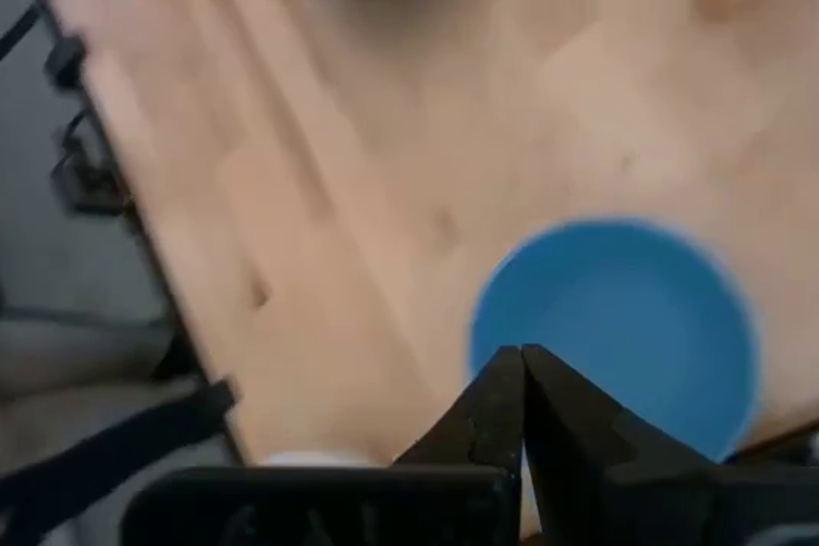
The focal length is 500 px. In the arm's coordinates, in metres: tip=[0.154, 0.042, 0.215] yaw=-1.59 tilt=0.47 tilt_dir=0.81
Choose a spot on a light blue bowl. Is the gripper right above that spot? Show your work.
Light blue bowl: at (608, 292)
Where the gripper would land: (604, 294)
Error right in the image ~ 0.002 m
Error up in the image ~ 0.002 m
Image right, in the arm's axes = (cos(yaw), sin(yaw)) = (cos(-1.59), sin(-1.59)) = (-0.019, -1.000)
Image up, in the arm's axes = (-sin(yaw), cos(yaw)) = (1.000, -0.019)
Move = error right * image right + error up * image up = 0.002 * (-0.019, -1.000) + 0.002 * (1.000, -0.019) = (0.002, -0.002) m
New position = tip + move = (0.154, 0.042) + (0.002, -0.002) = (0.156, 0.040) m
Distance to move = sqrt(0.002**2 + (-0.002)**2) = 0.003 m
Lined up (within 0.02 m)? 0.003 < 0.02, so yes
